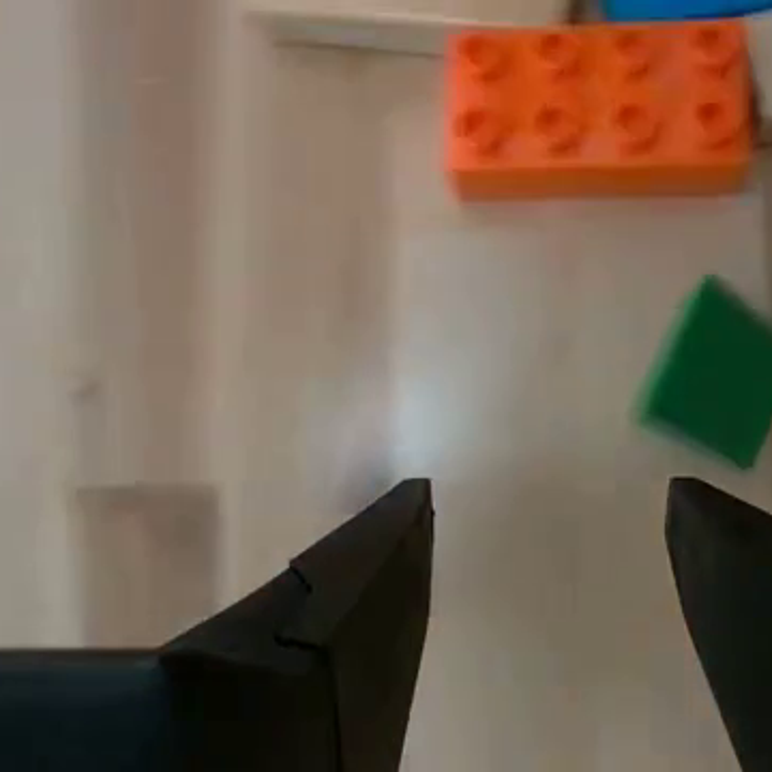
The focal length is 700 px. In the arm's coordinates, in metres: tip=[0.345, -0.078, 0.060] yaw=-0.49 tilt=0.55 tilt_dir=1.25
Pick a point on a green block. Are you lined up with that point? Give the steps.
Green block: pixel (717, 369)
Spot straight below the gripper: (554, 517)
Offset right in the image ~ 0.034 m
Offset up in the image ~ 0.028 m
Image right, in the arm's axes = (cos(yaw), sin(yaw)) = (cos(-0.49), sin(-0.49)) = (0.882, -0.471)
Image up, in the arm's axes = (-sin(yaw), cos(yaw)) = (0.471, 0.882)
Move = offset right * image right + offset up * image up = 0.034 * (0.882, -0.471) + 0.028 * (0.471, 0.882) = (0.043, 0.009) m
Target = tip + move = (0.345, -0.078) + (0.043, 0.009) = (0.388, -0.069) m
Distance to move = sqrt(0.043**2 + 0.009**2) = 0.044 m
Lined up (within 0.02 m)? 0.044 >= 0.02, so no
